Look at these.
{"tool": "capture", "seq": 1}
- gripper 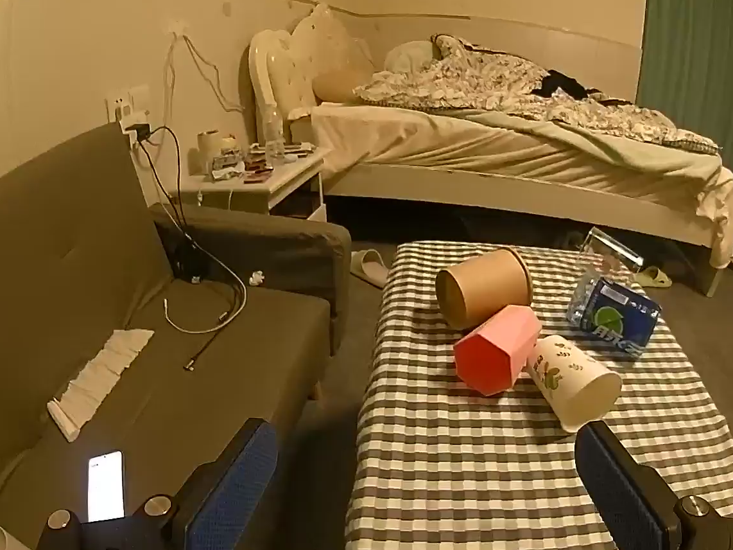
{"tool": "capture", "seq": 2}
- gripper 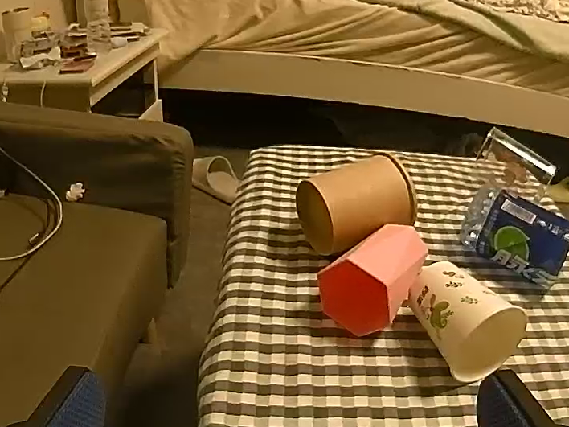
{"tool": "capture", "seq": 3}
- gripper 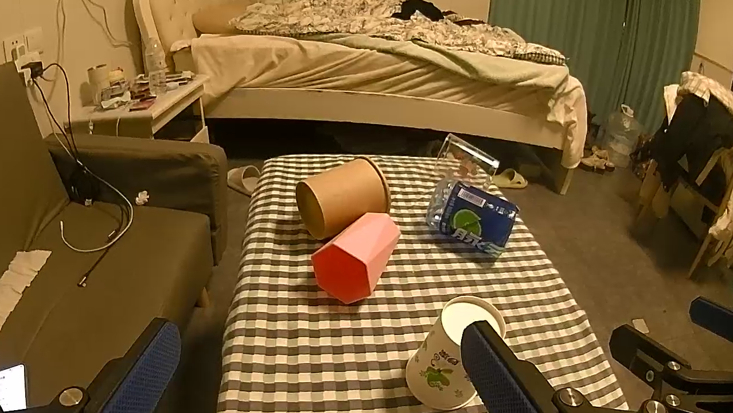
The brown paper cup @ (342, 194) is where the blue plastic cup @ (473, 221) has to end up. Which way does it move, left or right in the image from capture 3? left
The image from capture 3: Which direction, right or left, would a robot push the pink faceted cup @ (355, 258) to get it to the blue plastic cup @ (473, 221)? right
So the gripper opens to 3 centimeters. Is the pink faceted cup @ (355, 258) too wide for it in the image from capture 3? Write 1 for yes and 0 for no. 1
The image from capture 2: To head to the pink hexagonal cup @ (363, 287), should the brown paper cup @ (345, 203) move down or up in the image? down
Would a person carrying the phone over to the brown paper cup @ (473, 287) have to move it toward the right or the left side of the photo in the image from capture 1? right
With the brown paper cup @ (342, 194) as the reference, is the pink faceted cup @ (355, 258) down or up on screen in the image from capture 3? down
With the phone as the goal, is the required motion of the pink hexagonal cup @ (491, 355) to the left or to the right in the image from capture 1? left
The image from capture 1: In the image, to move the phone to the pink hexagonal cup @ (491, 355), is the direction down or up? up
